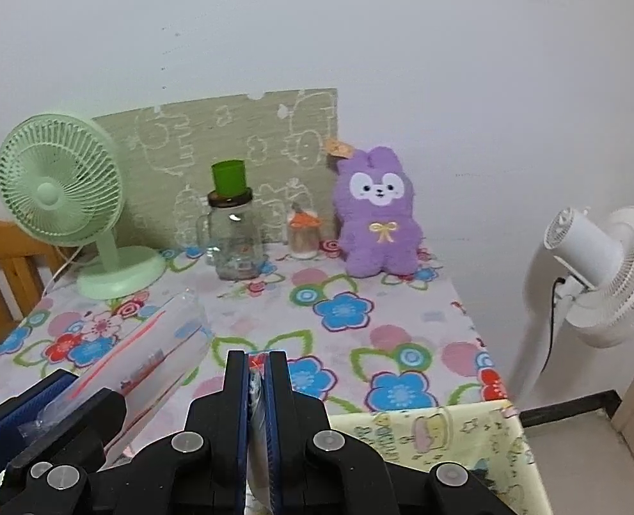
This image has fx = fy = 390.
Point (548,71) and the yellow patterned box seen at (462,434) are 27.4 inches apart.
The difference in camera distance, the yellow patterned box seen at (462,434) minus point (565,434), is -31.4 inches.
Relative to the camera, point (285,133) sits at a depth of 26.2 inches.
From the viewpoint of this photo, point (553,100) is 25.3 inches away.
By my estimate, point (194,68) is 23.7 inches from the camera.
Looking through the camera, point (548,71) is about 24.2 inches away.
